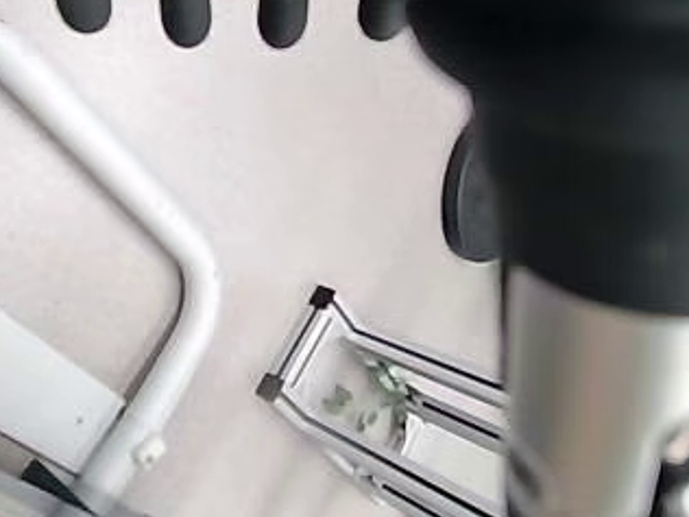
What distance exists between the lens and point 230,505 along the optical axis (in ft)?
3.313

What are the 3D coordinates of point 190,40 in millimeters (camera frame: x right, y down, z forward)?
(-44, -62, 188)

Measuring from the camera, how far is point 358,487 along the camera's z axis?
129.4 centimetres

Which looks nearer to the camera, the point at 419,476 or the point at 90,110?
the point at 90,110

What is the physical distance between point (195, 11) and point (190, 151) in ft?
2.300

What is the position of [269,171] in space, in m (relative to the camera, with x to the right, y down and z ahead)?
(-0.111, -0.127, 0.984)

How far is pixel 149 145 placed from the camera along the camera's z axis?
0.801 meters

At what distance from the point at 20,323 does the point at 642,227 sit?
72.4 centimetres

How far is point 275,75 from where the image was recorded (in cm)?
96.3

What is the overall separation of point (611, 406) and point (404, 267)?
1261 mm

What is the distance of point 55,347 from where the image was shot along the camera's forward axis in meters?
0.721

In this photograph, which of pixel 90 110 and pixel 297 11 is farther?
pixel 90 110

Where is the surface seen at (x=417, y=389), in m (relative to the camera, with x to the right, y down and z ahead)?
(0.129, 0.239, 1.280)

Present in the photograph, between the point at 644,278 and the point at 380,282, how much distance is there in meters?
1.203

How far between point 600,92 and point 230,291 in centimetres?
91.2

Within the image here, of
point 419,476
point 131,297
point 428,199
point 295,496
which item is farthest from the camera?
point 428,199

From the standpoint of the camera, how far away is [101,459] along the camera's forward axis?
29.73 inches

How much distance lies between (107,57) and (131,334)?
327mm

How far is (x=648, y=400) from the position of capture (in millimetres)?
73

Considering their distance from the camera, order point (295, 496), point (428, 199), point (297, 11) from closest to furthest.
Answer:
point (297, 11) < point (295, 496) < point (428, 199)

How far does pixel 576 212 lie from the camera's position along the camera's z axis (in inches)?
2.61

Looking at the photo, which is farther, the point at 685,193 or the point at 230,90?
the point at 230,90

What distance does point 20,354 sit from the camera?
0.674 metres
